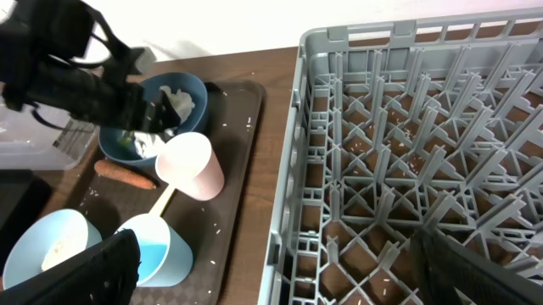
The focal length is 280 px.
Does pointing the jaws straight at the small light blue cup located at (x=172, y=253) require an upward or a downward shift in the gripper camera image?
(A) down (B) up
A
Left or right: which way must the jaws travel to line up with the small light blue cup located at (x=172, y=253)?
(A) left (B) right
A
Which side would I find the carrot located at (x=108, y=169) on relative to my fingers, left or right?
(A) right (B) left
B
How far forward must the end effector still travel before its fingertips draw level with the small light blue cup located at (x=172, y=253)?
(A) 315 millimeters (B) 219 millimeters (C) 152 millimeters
C
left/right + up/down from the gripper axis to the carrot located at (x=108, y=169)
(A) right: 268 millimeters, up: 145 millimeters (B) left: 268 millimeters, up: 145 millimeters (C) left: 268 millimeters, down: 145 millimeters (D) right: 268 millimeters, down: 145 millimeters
C
